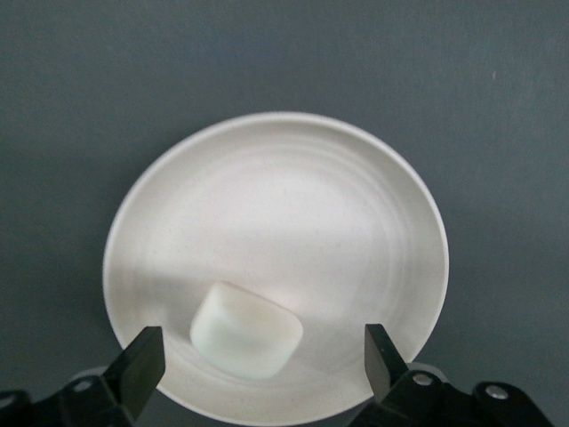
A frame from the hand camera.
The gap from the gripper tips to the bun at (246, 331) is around 6.7 cm.
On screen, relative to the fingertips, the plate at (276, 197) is higher.
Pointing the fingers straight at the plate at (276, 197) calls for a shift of 0.4 cm right and 7.0 cm up.
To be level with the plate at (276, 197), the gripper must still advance 4.8 cm.
